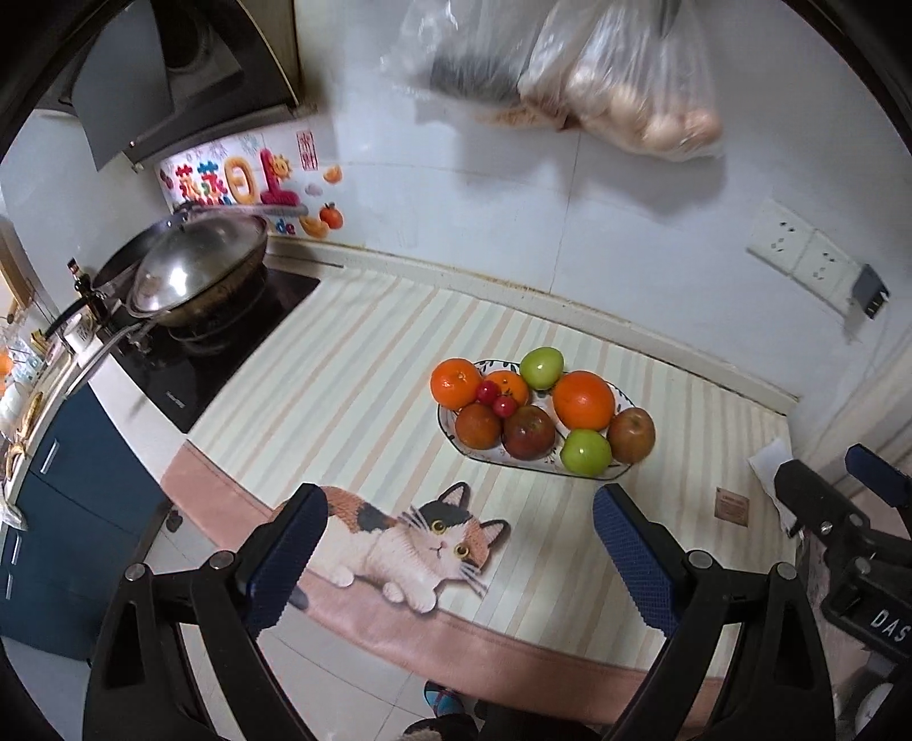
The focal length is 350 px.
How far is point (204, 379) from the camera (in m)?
0.50
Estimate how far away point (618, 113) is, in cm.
23.8
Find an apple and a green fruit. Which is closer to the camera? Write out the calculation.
Apple: pixel (631, 433), depth ~ 36.7 cm
Green fruit: pixel (542, 366), depth ~ 44.0 cm
Comparison: 36.7 < 44.0
Closer: apple
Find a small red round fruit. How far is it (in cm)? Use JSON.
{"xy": [489, 389], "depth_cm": 41.0}
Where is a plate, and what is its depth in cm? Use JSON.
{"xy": [499, 456], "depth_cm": 42.1}
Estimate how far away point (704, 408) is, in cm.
47.9
